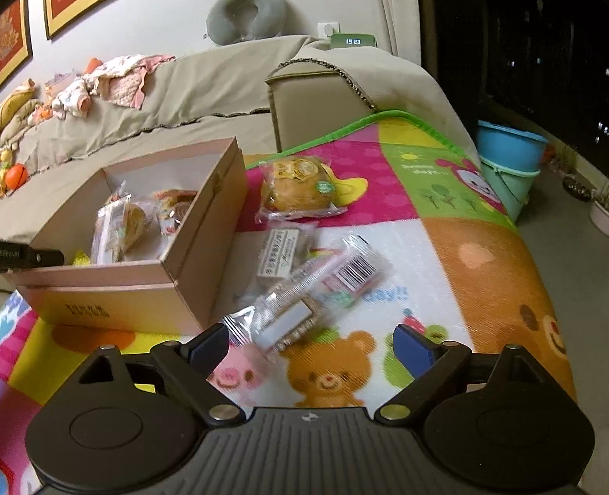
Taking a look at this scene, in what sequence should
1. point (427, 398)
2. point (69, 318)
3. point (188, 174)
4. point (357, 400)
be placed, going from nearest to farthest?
point (427, 398) < point (357, 400) < point (69, 318) < point (188, 174)

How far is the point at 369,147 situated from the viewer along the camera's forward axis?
393 millimetres

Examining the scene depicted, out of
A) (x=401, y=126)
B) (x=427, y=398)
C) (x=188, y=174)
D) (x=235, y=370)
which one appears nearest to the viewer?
(x=427, y=398)

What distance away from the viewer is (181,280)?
0.521ft

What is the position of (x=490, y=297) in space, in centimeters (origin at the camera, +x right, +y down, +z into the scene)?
(13.5, 3.5, 17.7)

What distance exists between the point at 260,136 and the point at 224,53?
0.48 metres

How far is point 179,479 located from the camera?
0.110ft

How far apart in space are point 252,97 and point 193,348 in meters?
1.01

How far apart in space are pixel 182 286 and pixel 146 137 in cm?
96.7

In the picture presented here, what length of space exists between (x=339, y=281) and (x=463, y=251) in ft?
0.37

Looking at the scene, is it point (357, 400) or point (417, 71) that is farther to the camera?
point (417, 71)

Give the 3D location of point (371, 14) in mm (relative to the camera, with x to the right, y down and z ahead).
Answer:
(262, -945, 866)

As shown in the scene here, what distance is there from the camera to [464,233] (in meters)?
0.23

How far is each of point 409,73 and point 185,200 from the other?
1.120 ft

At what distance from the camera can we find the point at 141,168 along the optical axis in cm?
30.5

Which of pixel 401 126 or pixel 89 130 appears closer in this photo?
pixel 401 126

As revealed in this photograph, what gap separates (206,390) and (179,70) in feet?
3.82

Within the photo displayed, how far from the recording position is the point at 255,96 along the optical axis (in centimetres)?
91.0

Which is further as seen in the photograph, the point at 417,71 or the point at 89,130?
the point at 89,130

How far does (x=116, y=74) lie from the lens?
2.770 feet

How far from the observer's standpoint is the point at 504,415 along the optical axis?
0.04m

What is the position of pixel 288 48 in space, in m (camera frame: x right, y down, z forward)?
(-0.058, -0.677, 0.818)

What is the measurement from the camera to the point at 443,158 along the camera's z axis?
367 millimetres
